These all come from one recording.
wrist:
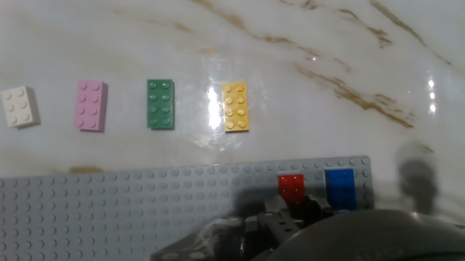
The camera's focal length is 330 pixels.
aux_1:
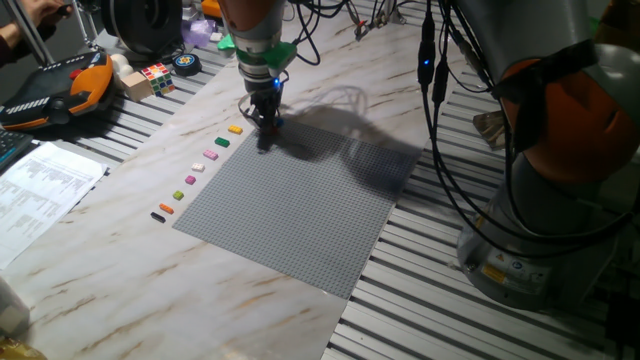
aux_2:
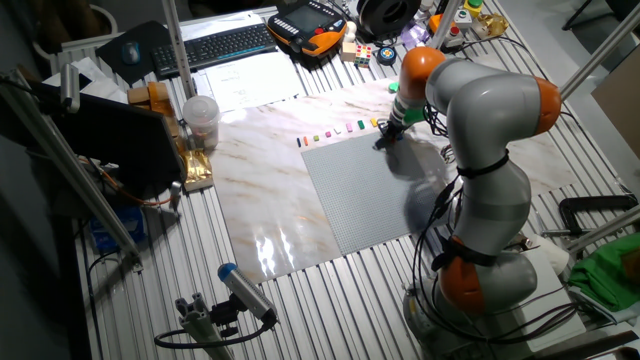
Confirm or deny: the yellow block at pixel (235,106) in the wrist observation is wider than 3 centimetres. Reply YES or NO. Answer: NO.
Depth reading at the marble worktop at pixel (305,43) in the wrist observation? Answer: 22.8 centimetres.
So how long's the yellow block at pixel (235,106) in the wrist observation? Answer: 3.2 centimetres.
